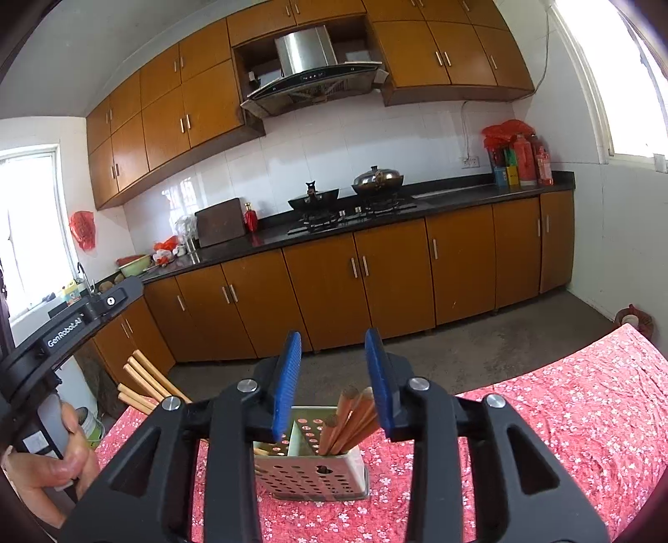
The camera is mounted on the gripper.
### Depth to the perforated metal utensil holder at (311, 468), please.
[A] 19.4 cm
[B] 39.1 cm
A

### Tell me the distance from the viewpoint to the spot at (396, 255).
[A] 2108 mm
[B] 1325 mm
B

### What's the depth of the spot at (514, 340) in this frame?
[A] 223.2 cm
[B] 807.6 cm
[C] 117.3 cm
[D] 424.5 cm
C

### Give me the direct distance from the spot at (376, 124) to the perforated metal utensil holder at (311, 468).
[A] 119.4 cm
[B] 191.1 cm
B

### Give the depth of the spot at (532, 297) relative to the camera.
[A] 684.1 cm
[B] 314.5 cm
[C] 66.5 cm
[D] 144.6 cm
D

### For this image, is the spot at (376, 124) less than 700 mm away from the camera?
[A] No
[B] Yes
A

